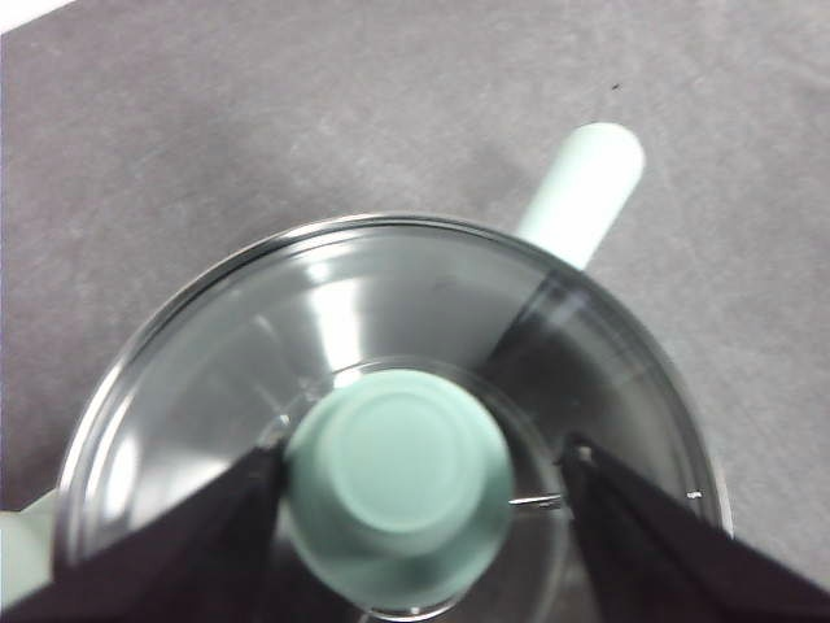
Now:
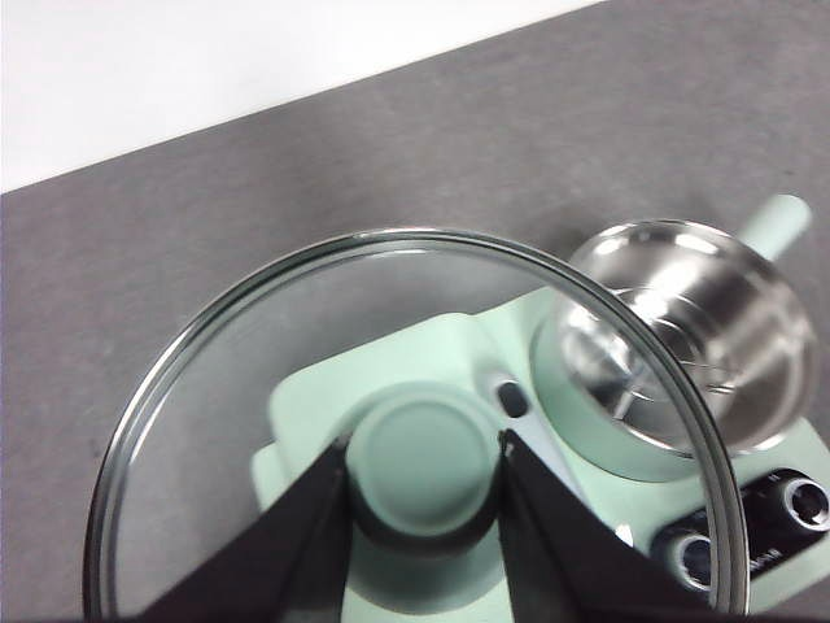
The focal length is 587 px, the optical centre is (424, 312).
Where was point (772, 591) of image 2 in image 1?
out of view
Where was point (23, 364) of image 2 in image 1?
out of view
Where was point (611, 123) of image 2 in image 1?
[344, 64]
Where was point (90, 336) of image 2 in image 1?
out of view
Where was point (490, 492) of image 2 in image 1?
on the gripper
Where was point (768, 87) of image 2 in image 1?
out of view
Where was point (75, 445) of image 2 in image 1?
out of view
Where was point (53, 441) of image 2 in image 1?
out of view
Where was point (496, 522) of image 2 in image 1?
on the gripper
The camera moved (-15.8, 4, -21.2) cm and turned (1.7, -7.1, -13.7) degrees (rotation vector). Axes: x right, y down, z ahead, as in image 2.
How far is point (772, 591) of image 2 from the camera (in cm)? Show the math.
Same point in image 1: out of view, so can't triangulate
Estimated depth ≈ 37.8 cm
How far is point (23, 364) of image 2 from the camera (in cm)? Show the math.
Same point in image 1: out of view, so can't triangulate
Estimated depth ≈ 49.3 cm
